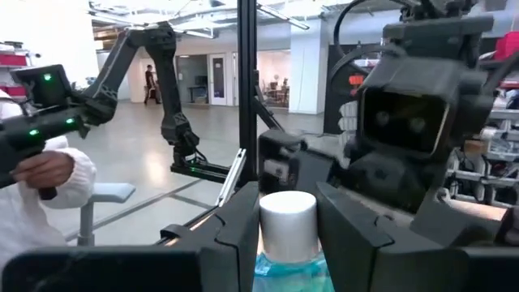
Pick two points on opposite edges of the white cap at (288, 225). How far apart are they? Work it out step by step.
Real size ~ 2.6 cm
Edge pixels: (287, 191), (291, 263)
Size in pixels = sqrt((291 - 287)**2 + (263 - 191)**2) = 72 px
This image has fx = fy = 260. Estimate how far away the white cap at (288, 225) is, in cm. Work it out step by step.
Distance from the camera = focal length * real size / size in pixels = 260 * 2.6 / 72 = 9.4 cm
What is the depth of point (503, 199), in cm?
169.4
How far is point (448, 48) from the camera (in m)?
0.171
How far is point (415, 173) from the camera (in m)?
0.153
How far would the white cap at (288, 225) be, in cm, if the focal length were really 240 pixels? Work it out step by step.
Distance from the camera = focal length * real size / size in pixels = 240 * 2.6 / 72 = 8.7 cm
